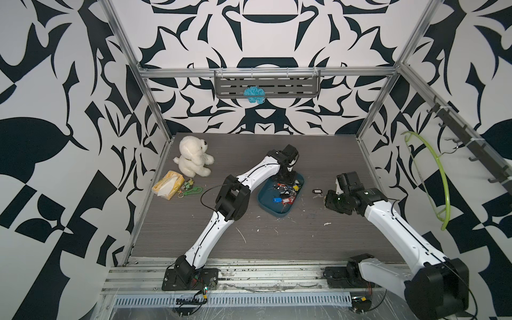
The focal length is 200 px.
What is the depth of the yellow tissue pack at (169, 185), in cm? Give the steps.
Physical size: about 13.9 cm
Edge pixels: (158, 196), (180, 174)
Size in the image = sqrt((180 - 158)^2 + (196 - 174)^2) = 31 px
Depth = focal length * physical size / size in the image = 200 * 13.9 / 31 = 89.7 cm
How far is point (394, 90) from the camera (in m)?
0.996
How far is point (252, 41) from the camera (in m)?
0.854
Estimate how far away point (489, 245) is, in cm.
58.6
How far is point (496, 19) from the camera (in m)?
0.567
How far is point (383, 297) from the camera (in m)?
0.718
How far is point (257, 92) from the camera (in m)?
0.923
